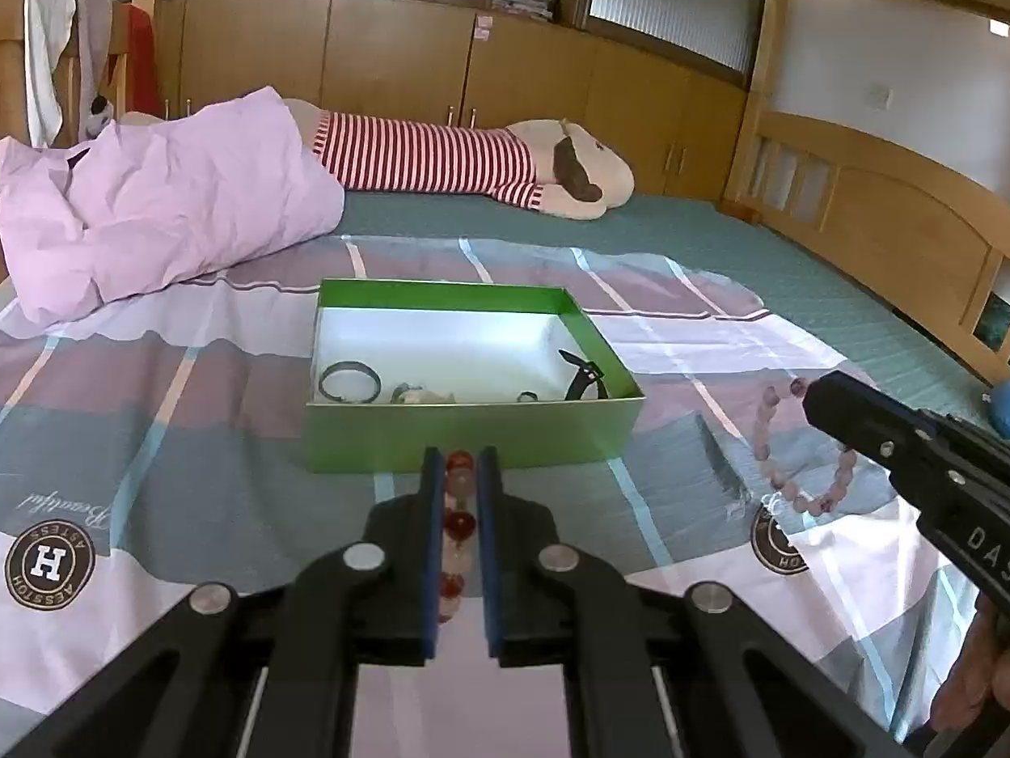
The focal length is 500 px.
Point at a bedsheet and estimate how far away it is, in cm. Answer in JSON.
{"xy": [143, 421], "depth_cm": 36.7}
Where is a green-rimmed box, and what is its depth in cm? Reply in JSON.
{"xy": [480, 345], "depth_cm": 55.7}
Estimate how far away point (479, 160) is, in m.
1.091
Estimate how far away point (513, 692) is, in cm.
23.7
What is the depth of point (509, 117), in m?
1.299
